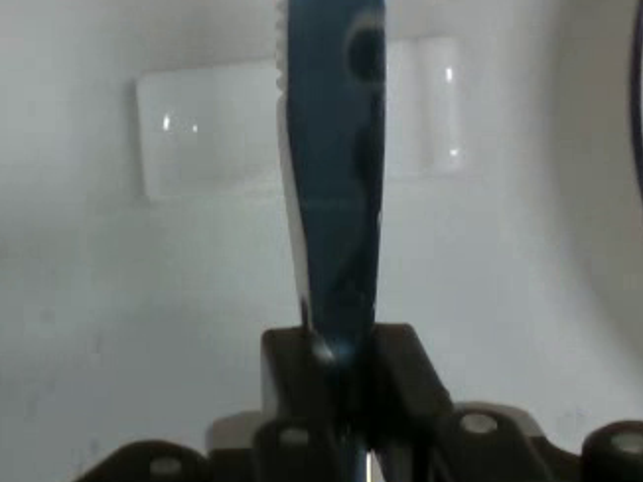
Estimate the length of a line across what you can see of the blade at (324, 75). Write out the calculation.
Real size ≈ 1.4 cm
Endpoints: (285, 75), (383, 75)
Apparent size = 383 - 285 = 98 px
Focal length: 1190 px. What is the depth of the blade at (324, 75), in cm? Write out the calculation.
Depth = focal length * real size / apparent size = 1190 * 1.4 / 98 = 17.0 cm
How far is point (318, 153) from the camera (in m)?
0.176
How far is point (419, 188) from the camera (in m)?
0.282
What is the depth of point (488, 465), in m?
0.140
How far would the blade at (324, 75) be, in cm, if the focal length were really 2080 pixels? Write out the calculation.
Depth = focal length * real size / apparent size = 2080 * 1.4 / 98 = 29.7 cm
